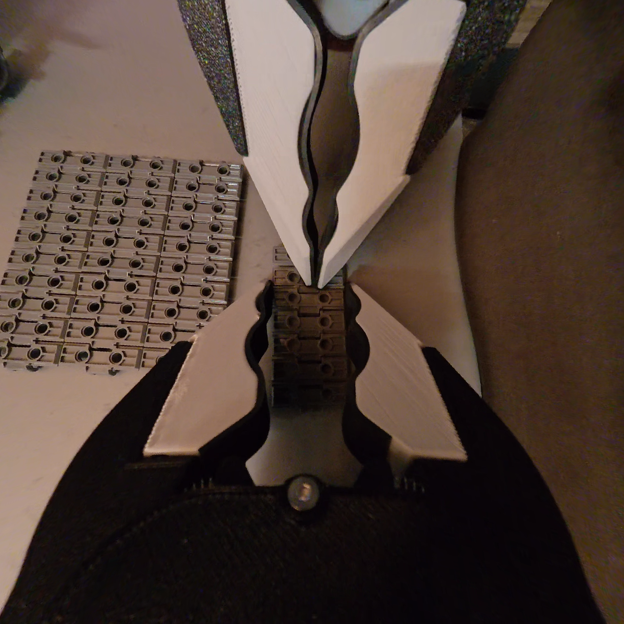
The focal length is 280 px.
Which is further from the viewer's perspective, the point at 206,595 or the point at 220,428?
the point at 220,428

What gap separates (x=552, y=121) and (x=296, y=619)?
224 mm

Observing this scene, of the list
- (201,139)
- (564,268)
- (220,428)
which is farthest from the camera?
(201,139)

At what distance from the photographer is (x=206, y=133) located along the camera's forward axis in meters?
0.175

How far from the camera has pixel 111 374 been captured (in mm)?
135

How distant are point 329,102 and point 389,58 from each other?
12.4 cm

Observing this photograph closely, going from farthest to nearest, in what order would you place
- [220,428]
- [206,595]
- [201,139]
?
[201,139]
[220,428]
[206,595]

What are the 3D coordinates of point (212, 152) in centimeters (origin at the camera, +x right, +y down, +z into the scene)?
(-6.2, -9.7, 17.2)

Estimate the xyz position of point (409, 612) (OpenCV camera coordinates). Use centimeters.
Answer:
(1.3, 4.2, 3.9)

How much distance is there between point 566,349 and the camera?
0.131m

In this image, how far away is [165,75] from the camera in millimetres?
183

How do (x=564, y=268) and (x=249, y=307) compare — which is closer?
(x=249, y=307)

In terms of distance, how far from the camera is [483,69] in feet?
0.260

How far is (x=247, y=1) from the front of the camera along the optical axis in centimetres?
7.6

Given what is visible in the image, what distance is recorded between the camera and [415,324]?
152mm

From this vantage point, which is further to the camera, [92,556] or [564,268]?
[564,268]

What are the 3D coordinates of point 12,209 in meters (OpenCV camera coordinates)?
(-0.170, -0.058, 0.156)

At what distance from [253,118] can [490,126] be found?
159 mm

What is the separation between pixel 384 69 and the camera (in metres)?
0.081

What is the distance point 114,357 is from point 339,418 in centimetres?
11.5

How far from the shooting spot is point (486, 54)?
0.253 ft

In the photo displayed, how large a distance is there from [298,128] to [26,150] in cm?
18.4

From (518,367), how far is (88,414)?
0.211 metres
